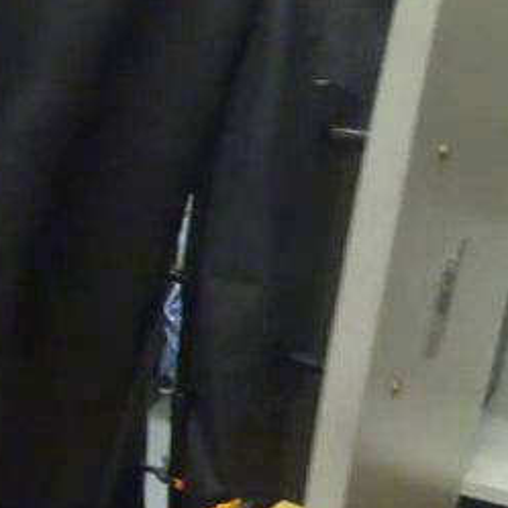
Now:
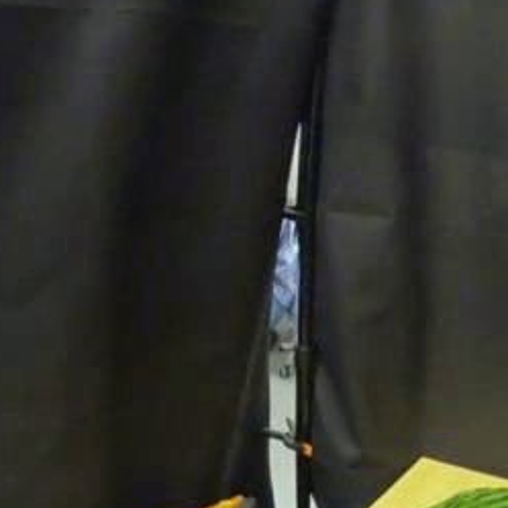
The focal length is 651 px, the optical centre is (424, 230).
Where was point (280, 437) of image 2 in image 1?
[155, 471]
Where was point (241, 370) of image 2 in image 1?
[122, 411]
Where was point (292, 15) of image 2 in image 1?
[193, 99]
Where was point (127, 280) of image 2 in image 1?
[27, 323]
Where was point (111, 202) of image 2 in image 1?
[19, 256]
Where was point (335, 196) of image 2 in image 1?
[217, 264]
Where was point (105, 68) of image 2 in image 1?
[25, 141]
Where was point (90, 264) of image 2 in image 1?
out of view
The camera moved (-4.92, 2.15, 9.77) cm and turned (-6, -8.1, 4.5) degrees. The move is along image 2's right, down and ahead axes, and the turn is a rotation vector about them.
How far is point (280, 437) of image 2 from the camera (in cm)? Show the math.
In image 1: (155, 471)
Lens distortion: too large to triangulate
Depth by eye ≈ 80.8 cm
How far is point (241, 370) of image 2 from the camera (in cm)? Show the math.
In image 1: (122, 411)
Lens distortion: too large to triangulate
Depth by eye ≈ 68.1 cm
